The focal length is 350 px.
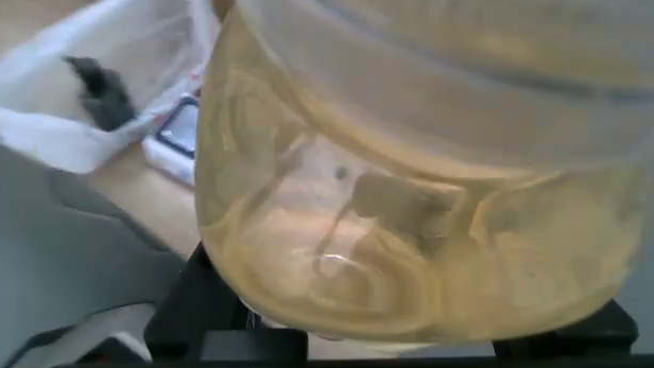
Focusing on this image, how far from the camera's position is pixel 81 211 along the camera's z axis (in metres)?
1.26

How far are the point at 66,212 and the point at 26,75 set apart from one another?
0.95m

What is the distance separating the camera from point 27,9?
0.69m

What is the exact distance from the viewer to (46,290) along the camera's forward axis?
3.656ft

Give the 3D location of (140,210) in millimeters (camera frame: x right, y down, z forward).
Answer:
(-286, 41, 536)

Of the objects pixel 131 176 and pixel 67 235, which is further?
pixel 67 235

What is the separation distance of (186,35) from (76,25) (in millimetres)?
179

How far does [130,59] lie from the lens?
624 mm

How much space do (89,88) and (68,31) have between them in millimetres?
100

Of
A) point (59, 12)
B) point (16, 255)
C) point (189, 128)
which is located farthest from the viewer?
point (16, 255)

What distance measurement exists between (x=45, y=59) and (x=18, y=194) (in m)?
1.06

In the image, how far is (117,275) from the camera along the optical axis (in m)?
1.17

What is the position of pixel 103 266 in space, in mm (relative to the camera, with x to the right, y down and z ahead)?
(-756, 280, 1178)

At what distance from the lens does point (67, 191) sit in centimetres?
128.5

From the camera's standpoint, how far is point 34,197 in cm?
125.2

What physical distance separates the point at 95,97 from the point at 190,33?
0.23 metres

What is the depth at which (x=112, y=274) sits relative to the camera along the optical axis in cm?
116.9

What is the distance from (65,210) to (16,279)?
254 millimetres

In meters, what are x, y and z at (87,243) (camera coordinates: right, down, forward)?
(-0.829, 0.206, 1.206)

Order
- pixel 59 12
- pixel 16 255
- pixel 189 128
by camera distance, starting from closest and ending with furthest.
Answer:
1. pixel 189 128
2. pixel 59 12
3. pixel 16 255

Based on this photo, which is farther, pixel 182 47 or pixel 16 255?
pixel 16 255

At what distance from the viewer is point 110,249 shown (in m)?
1.21
